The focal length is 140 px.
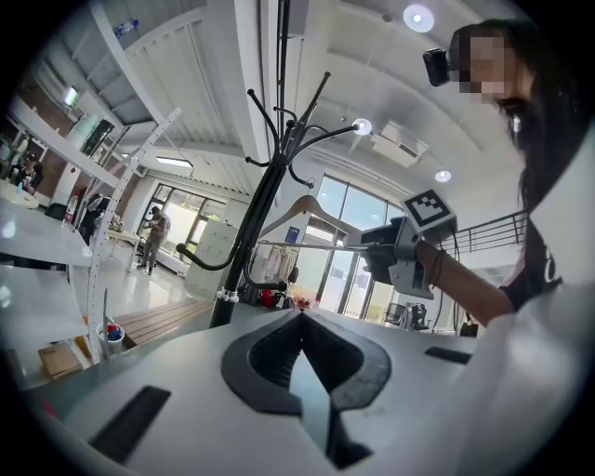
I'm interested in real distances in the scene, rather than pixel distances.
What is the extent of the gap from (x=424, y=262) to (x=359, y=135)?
4829 mm

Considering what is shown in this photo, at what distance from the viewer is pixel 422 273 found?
6.54 inches

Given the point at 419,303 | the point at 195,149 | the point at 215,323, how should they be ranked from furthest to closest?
the point at 419,303, the point at 195,149, the point at 215,323

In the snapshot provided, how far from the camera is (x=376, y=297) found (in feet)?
13.00

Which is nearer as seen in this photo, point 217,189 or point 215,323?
point 215,323

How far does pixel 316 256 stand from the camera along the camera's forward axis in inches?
157.57

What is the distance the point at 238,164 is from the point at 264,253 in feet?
7.09

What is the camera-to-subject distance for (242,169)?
2.69 meters

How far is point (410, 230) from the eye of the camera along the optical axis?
172mm

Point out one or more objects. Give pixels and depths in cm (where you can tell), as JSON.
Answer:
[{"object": "hanger", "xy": [308, 208]}, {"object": "rack", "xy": [252, 233], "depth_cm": 31.7}]

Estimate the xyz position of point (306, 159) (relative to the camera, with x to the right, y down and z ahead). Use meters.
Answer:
(0.222, -2.706, 4.414)

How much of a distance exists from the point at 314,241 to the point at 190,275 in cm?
346.6

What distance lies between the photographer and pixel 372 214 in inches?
172.36

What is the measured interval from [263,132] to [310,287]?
12.064 feet

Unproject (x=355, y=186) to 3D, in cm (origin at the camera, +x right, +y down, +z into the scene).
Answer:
(193.5, -181.4, 451.9)

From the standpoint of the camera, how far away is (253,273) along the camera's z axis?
3365mm

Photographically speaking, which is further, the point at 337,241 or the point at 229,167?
the point at 337,241

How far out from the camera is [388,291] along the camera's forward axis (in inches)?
157.93
